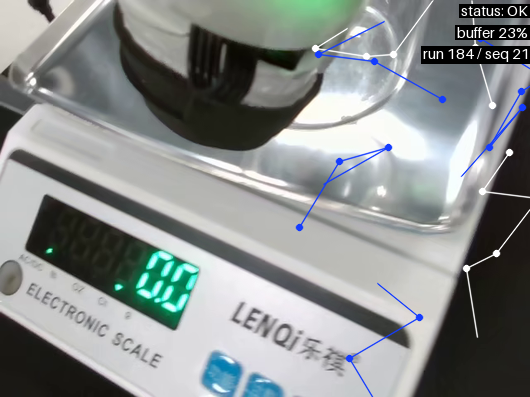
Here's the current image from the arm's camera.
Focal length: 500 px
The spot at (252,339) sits 17.8 cm from the camera.
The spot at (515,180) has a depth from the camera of 24.0 cm.
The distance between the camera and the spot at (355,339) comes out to 16.9 cm.
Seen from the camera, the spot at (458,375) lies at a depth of 20.0 cm.
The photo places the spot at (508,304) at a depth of 21.3 cm.
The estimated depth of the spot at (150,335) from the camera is 18.8 cm.
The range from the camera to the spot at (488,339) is 20.7 cm.
